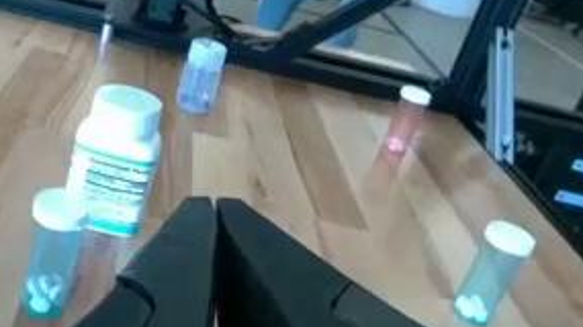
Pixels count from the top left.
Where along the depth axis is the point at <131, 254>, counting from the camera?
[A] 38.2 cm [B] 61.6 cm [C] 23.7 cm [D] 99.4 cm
A
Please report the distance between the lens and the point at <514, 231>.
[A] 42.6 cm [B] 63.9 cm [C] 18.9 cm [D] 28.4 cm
A
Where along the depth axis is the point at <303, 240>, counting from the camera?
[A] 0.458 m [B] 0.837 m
A
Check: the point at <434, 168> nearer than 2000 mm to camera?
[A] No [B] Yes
B
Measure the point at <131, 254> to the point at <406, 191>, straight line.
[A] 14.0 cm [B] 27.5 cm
B
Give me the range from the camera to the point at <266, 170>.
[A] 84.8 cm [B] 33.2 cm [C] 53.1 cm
C
